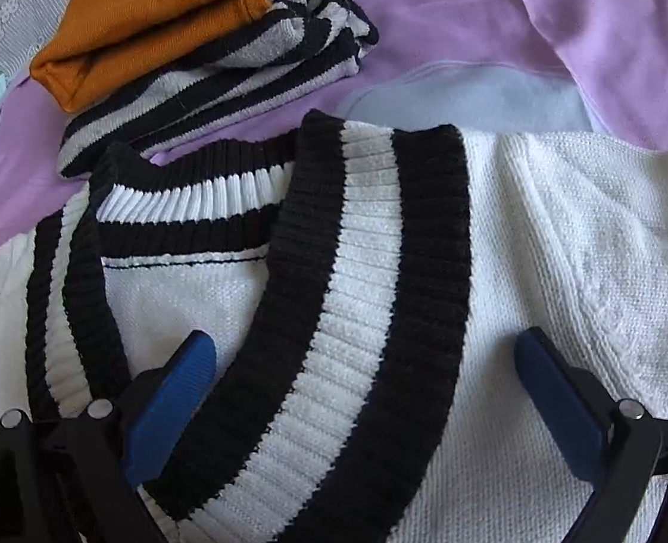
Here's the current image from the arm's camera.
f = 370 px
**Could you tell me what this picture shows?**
A gripper with blue pads is over a white knit garment with black-and-white ribbed trim, with orange and striped fabric lying behind it on purple cloth.

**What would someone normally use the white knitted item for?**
It is normally worn on the upper body to keep warm.

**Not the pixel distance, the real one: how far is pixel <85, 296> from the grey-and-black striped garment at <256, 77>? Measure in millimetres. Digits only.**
139

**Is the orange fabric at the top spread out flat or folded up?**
It is folded up.

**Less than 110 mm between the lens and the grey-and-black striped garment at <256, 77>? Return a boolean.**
False

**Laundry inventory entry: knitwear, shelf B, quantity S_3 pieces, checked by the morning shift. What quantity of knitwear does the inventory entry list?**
The entry lists S_3 pieces of knitwear.

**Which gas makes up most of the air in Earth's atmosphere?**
Nitrogen makes up most of Earth's atmosphere.

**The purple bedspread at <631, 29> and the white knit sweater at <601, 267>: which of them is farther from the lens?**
purple bedspread

